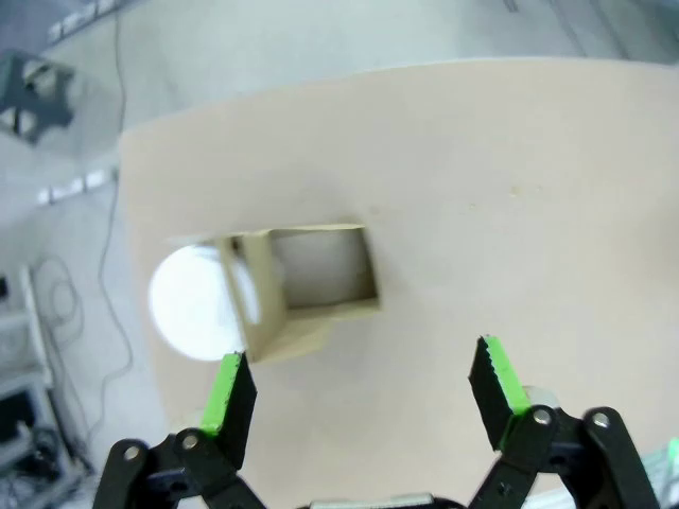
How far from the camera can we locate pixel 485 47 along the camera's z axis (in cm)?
113.3

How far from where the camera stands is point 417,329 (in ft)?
1.469

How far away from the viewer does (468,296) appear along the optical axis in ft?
1.480

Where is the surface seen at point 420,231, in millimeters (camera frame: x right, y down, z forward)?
(108, -37, 453)

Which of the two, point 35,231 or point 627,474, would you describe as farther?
point 35,231

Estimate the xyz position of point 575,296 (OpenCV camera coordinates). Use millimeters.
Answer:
(336, 46, 455)

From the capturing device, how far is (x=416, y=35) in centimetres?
114.9

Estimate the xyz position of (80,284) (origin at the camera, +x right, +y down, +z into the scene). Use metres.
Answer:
(-0.914, 0.080, 1.199)

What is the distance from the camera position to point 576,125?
46.7 centimetres

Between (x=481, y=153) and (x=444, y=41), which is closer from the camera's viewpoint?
(x=481, y=153)

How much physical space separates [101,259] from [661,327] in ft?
5.070

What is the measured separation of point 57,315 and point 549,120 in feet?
5.218

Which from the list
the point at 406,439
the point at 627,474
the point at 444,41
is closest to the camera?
the point at 627,474

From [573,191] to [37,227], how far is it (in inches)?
65.40

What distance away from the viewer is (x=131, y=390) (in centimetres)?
119.3

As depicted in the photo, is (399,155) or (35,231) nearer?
(399,155)

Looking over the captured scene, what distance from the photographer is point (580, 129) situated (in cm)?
46.7

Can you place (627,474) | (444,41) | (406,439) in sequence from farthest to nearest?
(444,41) → (406,439) → (627,474)

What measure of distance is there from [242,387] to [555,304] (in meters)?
0.468

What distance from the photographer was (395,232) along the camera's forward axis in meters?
0.452

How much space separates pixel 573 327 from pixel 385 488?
0.333 metres

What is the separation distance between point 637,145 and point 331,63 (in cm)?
96.8

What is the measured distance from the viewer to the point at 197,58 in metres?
1.166
